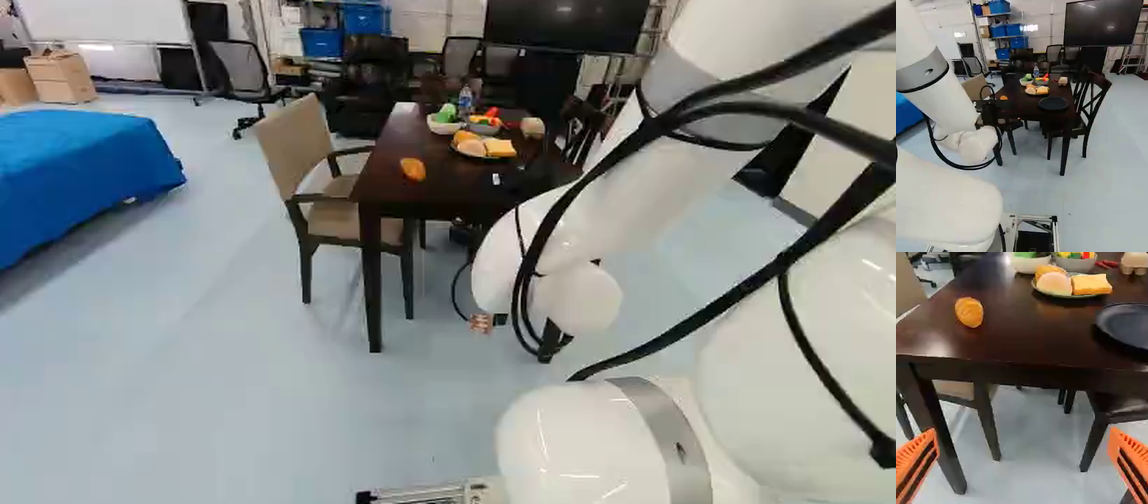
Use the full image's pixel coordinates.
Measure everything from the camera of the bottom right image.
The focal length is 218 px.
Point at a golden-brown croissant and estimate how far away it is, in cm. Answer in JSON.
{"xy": [969, 312], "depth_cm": 51.4}
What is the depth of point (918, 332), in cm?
50.1
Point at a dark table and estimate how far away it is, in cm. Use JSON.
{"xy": [1025, 345], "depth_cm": 45.8}
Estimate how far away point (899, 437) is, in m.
1.152
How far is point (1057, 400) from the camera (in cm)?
133.1
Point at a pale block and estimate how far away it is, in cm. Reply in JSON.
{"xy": [1135, 262], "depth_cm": 83.3}
